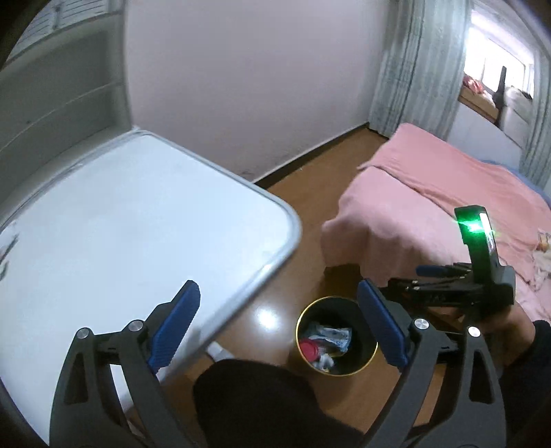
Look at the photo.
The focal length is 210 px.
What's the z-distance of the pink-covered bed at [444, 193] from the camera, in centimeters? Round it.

74

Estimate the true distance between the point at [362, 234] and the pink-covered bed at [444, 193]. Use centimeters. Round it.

60

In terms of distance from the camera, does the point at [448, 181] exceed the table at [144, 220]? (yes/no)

Yes.

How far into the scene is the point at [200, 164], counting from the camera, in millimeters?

254

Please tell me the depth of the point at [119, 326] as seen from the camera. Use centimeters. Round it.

11

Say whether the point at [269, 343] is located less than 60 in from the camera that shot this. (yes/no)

Yes.

